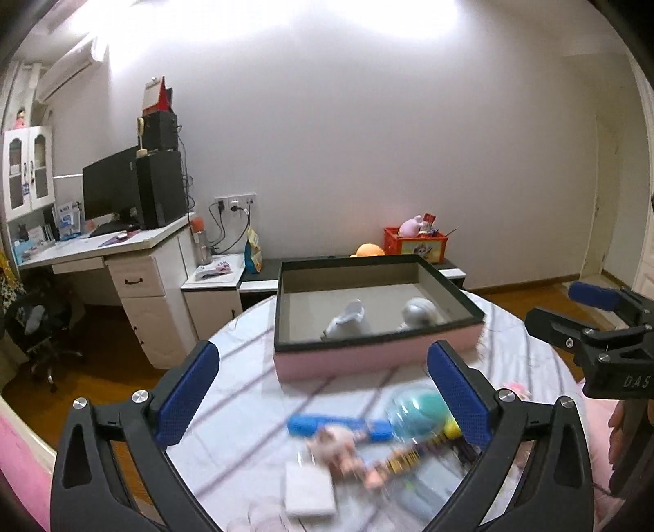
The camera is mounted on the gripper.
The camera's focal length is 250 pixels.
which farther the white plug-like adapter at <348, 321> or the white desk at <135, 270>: the white desk
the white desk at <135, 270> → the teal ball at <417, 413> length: 112.2 centimetres
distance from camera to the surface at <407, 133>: 124.1 centimetres
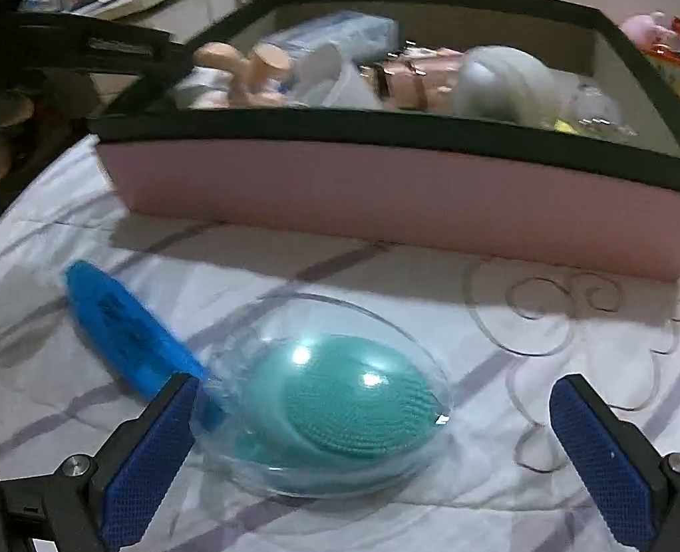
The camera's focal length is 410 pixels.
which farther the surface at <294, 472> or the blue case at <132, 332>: the blue case at <132, 332>
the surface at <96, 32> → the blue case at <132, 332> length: 10.6 centimetres
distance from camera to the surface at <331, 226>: 16.8 centimetres
